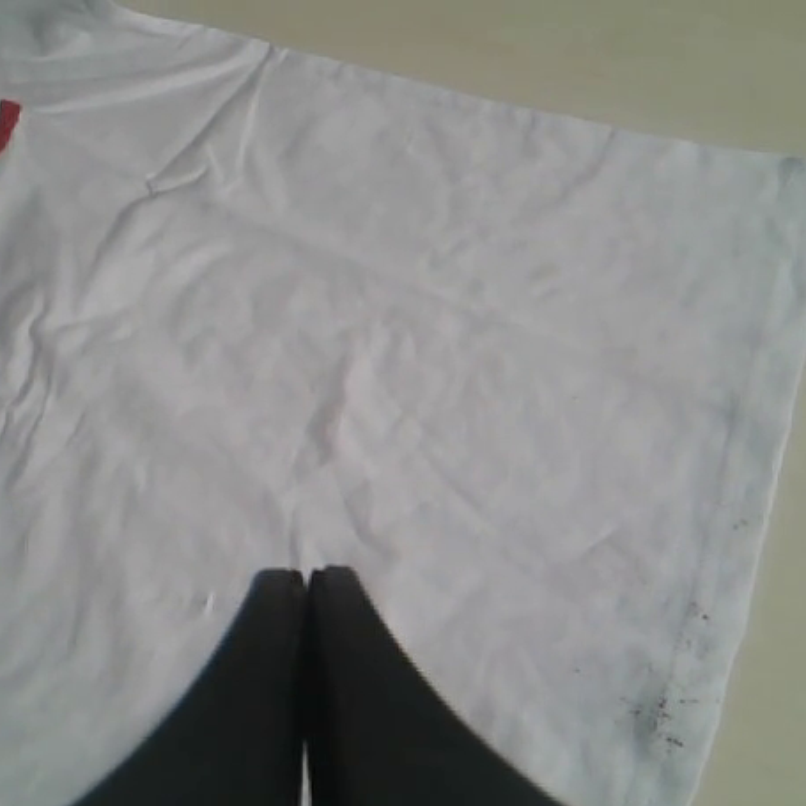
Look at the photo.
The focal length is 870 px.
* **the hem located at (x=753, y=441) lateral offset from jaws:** Right by 18.7 cm.
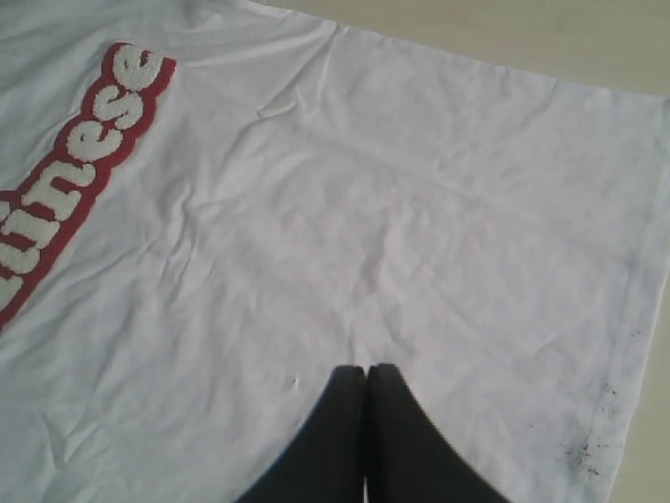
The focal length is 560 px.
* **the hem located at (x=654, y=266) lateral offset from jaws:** Right by 19.0 cm.
